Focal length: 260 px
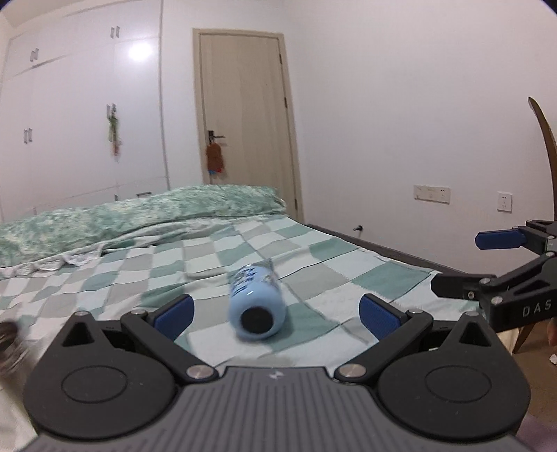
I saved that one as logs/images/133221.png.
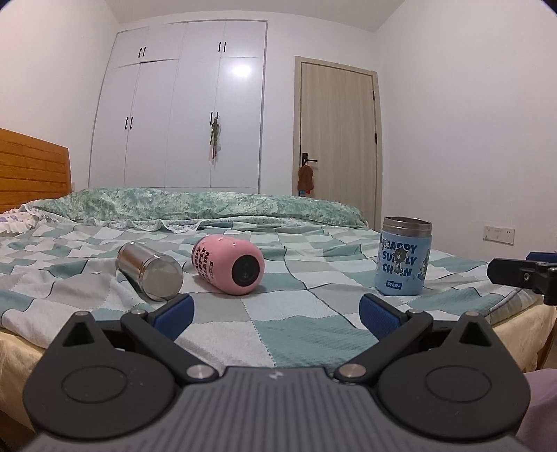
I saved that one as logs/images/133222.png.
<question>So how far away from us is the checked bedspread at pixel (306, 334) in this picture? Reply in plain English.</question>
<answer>That's 0.23 meters.</answer>
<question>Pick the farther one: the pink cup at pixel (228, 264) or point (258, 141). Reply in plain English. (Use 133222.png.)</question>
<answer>Point (258, 141) is the farther one.</answer>
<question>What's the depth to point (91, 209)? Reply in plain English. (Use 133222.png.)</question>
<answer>The depth is 1.04 meters.</answer>
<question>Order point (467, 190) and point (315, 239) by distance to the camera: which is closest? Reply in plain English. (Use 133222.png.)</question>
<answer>The closer one is point (315, 239).</answer>
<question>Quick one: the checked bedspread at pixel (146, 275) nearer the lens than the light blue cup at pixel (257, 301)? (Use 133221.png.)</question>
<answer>No</answer>
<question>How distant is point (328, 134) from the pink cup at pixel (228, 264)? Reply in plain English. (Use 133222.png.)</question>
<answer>Roughly 2.28 meters.</answer>
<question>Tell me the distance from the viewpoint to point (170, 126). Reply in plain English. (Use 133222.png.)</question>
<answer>Looks like 2.11 meters.</answer>
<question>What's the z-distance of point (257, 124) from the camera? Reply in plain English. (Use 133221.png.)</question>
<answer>Looks like 2.22 meters.</answer>
